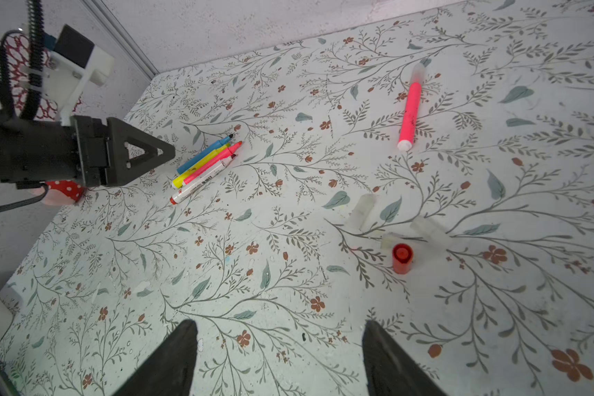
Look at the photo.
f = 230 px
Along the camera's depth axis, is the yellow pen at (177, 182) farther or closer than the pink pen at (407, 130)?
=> Farther.
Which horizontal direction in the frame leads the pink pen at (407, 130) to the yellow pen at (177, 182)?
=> Left.
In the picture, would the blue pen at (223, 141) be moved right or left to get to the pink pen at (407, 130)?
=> Right.
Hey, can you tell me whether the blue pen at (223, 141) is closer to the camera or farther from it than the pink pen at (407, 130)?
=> Farther.
